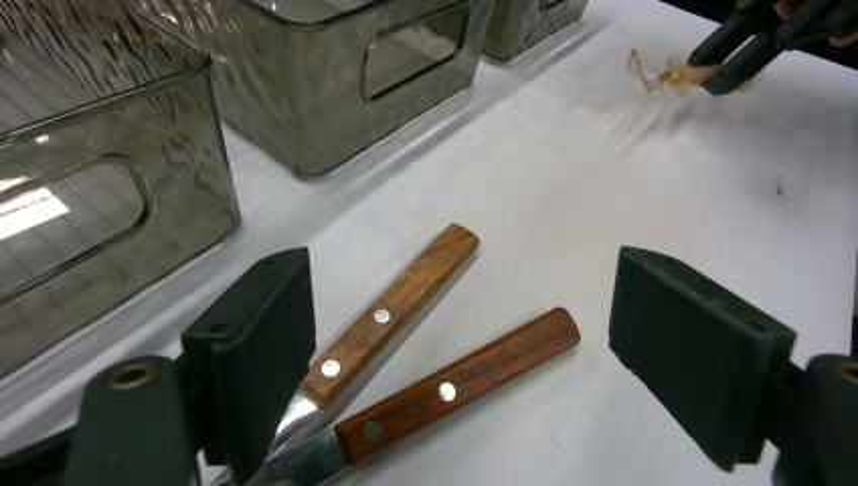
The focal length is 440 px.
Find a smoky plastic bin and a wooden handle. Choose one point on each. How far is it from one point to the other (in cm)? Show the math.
Smoky plastic bin: pixel (118, 193), depth ≈ 18.8 cm
Wooden handle: pixel (547, 337), depth ≈ 16.7 cm
Difference across the image ≈ 18.8 cm
Depth difference = 18.8 - 16.7 = 2.1 cm
Total distance = sqrt(difference across the image^2 + depth difference^2) = sqrt(18.8^2 + 2.1^2) = 18.9 cm
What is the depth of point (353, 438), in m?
0.131
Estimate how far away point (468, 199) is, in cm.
22.4
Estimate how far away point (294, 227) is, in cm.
19.5
